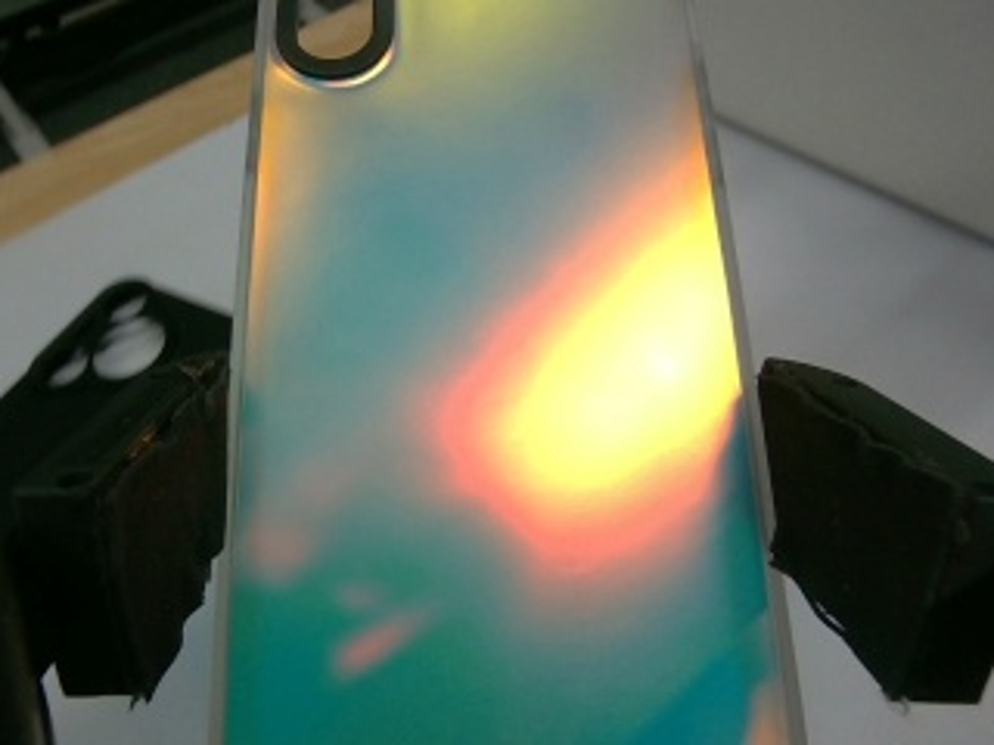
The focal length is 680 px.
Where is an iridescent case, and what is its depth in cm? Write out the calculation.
Position in the image: (498, 588)
Opposite edges: (237, 372), (743, 372)
Size in the image = 743 - 237 = 506 px
Actual size ≈ 6.7 cm
Depth = focal length · actual size / size in the image = 680 · 6.7 / 506 = 9.0 cm
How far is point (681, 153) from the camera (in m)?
0.094
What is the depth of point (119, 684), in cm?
6.7
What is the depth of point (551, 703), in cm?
8.2
